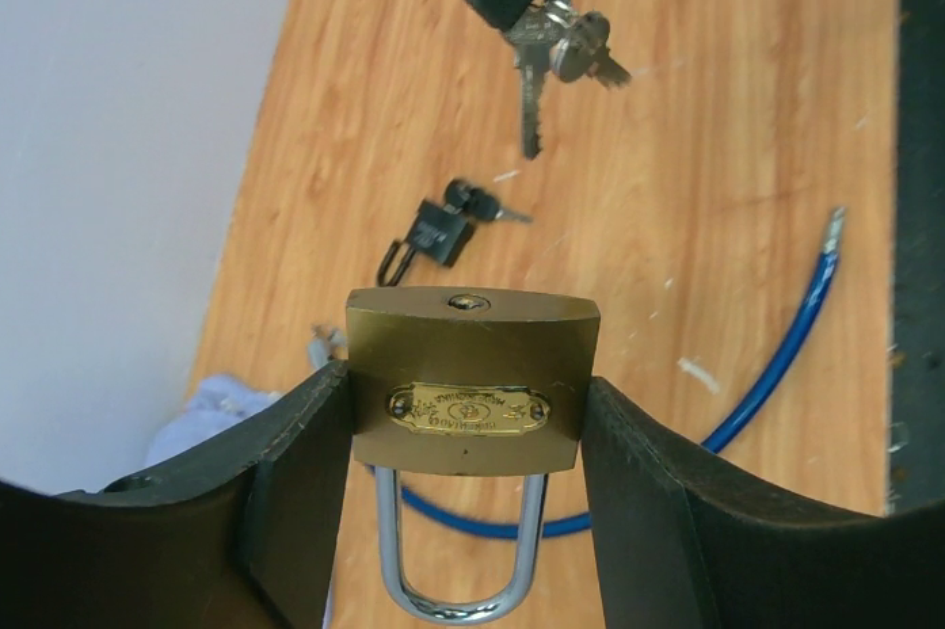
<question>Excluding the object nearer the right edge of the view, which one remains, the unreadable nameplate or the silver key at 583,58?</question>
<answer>the unreadable nameplate</answer>
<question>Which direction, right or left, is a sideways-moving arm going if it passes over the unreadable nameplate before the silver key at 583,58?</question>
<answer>right</answer>
